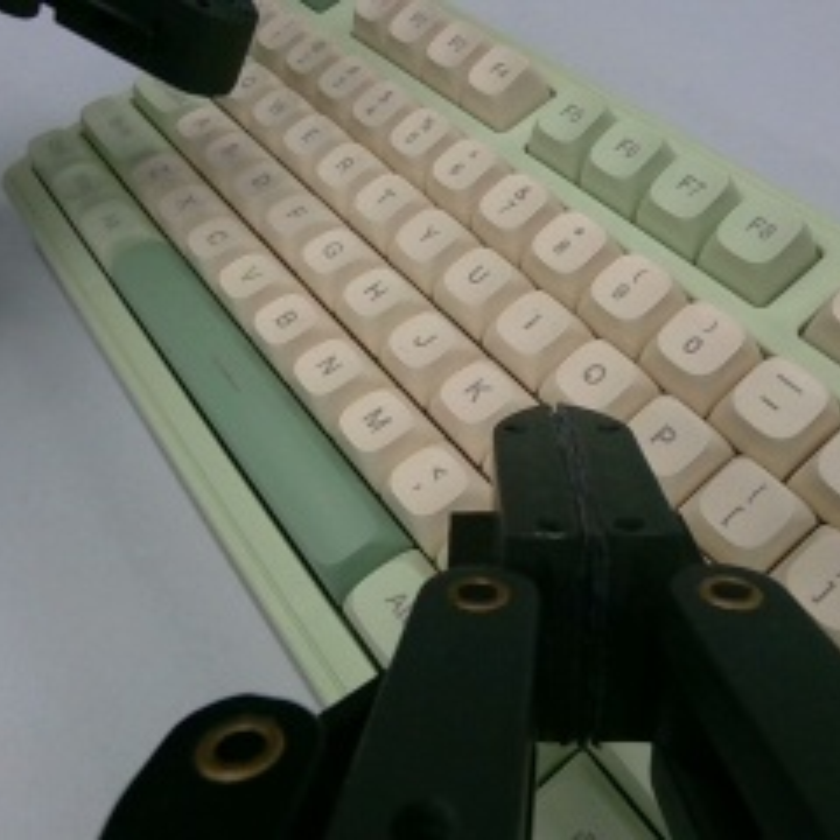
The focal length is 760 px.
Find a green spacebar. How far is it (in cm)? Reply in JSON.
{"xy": [337, 523], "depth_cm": 14.5}
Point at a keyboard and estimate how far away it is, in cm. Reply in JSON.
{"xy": [393, 246], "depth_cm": 18.2}
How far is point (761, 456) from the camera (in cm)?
13.7
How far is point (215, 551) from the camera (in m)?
0.18
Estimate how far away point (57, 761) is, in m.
0.16
